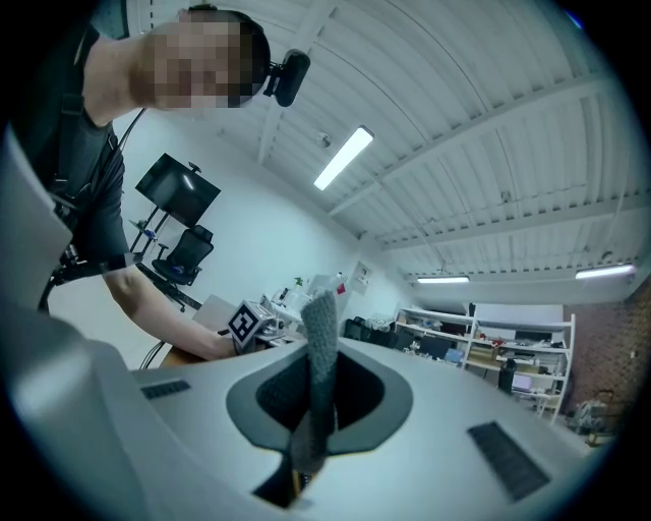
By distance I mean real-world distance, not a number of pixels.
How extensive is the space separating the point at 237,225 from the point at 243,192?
0.593 m

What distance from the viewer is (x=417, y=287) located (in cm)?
402.5

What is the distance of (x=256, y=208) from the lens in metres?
2.435

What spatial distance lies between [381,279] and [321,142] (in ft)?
10.099

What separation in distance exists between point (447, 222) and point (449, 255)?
3.223 ft

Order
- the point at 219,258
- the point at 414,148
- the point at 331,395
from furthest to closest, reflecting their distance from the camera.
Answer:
the point at 219,258 → the point at 414,148 → the point at 331,395

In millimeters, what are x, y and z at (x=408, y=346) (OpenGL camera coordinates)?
(1792, -1875, -2810)

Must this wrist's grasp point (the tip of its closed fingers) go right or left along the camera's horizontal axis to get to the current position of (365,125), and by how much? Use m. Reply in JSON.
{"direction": "right", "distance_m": 0.491}

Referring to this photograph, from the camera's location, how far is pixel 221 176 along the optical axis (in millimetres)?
2165

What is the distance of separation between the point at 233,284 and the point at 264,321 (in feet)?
7.702

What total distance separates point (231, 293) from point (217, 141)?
278.0cm

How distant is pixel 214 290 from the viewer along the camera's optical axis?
2.032 meters

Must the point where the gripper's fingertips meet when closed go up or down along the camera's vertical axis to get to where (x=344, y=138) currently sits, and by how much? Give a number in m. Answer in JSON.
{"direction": "up", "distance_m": 1.633}

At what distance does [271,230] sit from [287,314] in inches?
60.95

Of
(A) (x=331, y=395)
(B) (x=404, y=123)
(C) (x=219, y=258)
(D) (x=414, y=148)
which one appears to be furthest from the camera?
(C) (x=219, y=258)

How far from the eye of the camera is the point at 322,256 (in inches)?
115.27

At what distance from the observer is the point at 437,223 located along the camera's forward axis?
87.06 inches

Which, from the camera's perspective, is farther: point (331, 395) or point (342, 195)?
point (342, 195)

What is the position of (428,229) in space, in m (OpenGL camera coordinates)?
(1.858, 0.532, -2.427)

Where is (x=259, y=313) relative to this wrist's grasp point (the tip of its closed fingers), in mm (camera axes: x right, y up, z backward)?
(-108, -44, -147)

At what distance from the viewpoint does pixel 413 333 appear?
316.3cm

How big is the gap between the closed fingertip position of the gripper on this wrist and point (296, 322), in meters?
1.563

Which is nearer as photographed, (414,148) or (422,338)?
(414,148)

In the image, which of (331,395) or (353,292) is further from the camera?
(353,292)

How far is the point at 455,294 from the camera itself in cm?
327.1

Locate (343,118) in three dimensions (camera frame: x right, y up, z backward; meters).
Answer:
(0.223, 1.698, -1.471)

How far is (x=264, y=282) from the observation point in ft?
7.862
